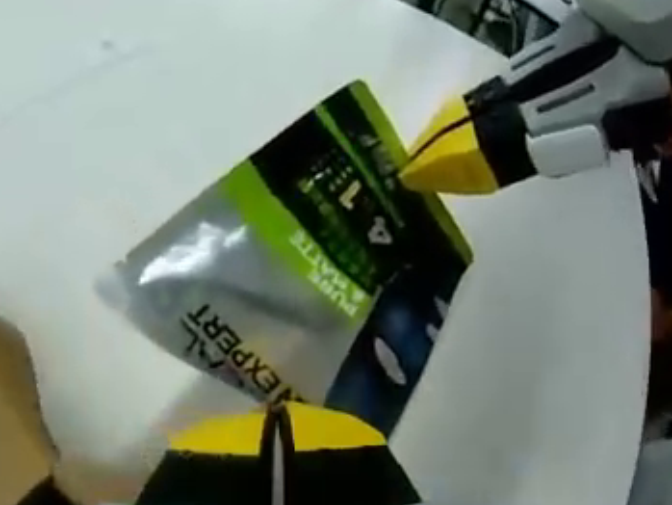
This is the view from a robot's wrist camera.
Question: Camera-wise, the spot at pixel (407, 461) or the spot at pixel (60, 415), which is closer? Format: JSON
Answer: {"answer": "spot at pixel (60, 415)"}

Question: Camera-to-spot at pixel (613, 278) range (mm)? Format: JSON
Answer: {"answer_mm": 328}

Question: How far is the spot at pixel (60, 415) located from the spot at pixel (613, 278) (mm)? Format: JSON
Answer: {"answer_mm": 439}

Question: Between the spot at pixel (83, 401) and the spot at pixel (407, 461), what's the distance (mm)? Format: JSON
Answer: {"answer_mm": 164}

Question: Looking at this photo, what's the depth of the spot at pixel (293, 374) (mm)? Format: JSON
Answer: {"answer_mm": 140}

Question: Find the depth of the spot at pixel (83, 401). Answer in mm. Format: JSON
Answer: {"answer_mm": 159}

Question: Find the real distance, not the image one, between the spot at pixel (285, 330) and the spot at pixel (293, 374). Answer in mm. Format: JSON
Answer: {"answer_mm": 17}

